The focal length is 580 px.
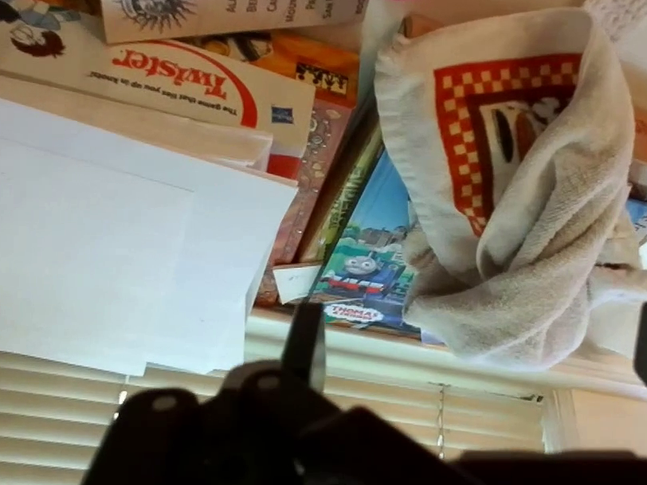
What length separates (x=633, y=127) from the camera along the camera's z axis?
29.8 centimetres

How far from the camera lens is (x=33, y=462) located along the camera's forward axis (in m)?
0.496

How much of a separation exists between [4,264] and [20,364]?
6.68 inches

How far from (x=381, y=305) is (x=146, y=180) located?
286 millimetres

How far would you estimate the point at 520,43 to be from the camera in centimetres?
33.3

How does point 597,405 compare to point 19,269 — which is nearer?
point 19,269

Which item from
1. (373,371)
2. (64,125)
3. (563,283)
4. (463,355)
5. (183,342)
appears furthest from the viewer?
(373,371)

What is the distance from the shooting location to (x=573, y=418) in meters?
0.633

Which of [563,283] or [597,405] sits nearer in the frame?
[563,283]

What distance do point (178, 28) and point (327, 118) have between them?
98mm

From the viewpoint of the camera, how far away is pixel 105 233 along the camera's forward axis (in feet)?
1.203

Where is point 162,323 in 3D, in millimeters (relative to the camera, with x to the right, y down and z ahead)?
(-124, 63, 467)

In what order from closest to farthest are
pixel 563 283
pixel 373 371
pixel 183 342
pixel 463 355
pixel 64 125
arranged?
1. pixel 64 125
2. pixel 563 283
3. pixel 463 355
4. pixel 183 342
5. pixel 373 371

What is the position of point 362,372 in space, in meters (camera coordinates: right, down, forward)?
(0.043, 0.138, 0.620)

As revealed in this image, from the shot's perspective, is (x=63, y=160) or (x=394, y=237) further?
(x=394, y=237)

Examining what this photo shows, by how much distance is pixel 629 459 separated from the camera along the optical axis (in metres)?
0.091

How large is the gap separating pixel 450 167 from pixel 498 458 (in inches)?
10.34

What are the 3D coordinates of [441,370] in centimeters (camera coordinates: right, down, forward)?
(12.9, 14.0, 62.8)

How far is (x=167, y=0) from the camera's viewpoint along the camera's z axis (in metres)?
0.294

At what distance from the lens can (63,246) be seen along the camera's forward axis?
380mm

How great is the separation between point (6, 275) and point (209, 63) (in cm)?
21.2

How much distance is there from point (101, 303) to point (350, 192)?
0.649 feet

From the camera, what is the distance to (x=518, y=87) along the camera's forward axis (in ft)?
1.098
